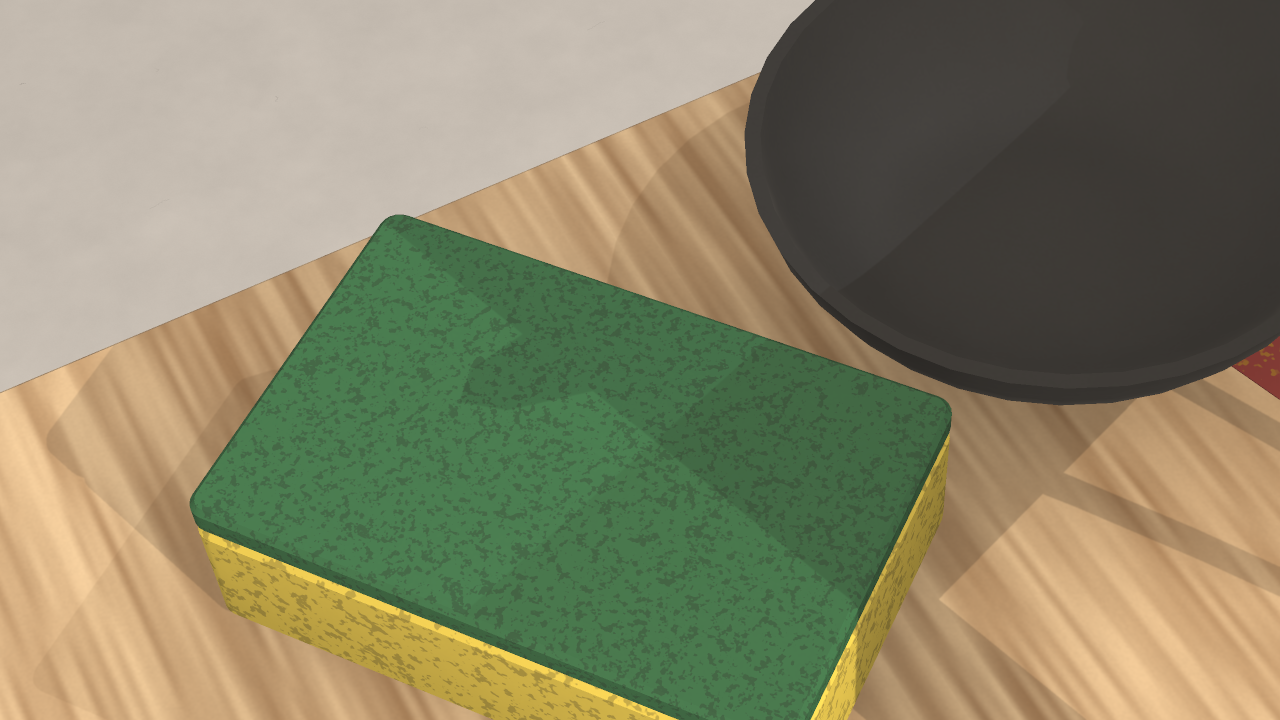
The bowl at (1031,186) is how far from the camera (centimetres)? 46 centimeters
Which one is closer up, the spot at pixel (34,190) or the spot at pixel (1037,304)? the spot at pixel (1037,304)
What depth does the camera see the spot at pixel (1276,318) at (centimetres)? 41 centimeters
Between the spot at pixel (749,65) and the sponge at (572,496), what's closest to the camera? the sponge at (572,496)
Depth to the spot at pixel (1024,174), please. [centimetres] 46 centimeters
